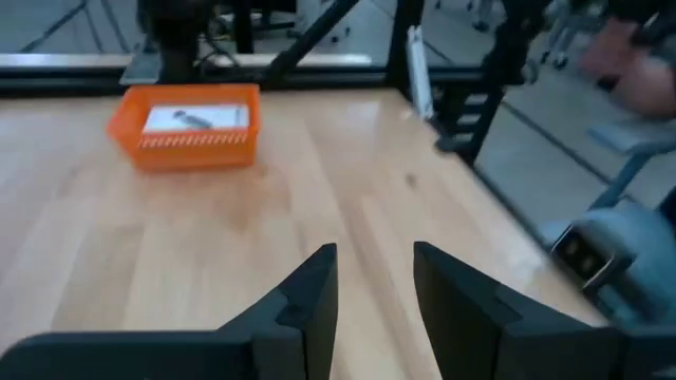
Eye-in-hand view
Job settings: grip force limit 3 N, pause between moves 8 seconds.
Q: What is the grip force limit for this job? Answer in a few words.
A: 3 N
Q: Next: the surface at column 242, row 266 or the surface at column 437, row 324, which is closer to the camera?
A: Comparing how far the surface at column 242, row 266 and the surface at column 437, row 324 are from the camera, the nearer is the surface at column 437, row 324.
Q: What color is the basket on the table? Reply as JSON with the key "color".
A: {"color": "orange"}
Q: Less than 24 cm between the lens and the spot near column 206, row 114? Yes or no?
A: no
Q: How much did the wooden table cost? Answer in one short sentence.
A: The photo can't tell me what the table cost.
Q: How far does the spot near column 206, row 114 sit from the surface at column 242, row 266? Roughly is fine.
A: The distance of the surface at column 242, row 266 from the spot near column 206, row 114 is about 23 cm.
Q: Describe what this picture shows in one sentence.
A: Two dark gripper fingers reach over a light wooden tabletop that has a small plastic basket near its far edge, with a blurry room beyond.
